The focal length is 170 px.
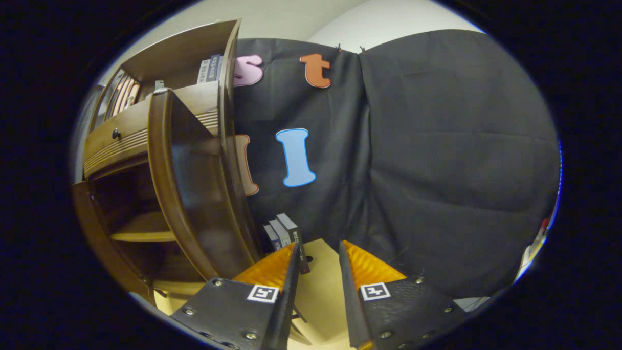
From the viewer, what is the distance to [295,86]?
0.71m

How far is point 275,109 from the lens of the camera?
2.258ft

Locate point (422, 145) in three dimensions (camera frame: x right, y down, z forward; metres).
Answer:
(0.491, -0.151, 0.591)

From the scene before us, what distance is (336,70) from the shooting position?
2.617ft

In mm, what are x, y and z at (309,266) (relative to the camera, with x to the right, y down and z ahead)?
(-11, 409, 552)

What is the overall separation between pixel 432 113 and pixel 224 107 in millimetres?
756

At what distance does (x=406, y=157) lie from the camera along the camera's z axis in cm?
67.6

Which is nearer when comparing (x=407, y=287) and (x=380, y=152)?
(x=407, y=287)

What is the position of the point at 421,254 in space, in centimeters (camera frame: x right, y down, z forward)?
(53.8, 44.6, 58.3)

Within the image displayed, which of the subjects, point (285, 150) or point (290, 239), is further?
point (285, 150)

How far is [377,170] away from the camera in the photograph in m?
0.85

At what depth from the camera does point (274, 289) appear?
67 mm

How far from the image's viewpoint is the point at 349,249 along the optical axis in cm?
12.8

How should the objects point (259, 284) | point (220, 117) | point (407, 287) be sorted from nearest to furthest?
point (407, 287), point (259, 284), point (220, 117)

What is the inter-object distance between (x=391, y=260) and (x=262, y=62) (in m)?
1.43

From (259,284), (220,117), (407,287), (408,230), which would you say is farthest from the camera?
(408,230)

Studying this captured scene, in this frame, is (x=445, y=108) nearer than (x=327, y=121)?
Yes

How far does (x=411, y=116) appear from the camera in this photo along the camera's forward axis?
0.62 metres

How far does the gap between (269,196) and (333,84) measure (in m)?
0.76

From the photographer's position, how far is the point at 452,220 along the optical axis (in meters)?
0.46

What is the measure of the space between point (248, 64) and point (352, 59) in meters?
0.68

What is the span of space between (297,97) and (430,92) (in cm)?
63.7

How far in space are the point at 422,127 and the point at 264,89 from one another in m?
0.75
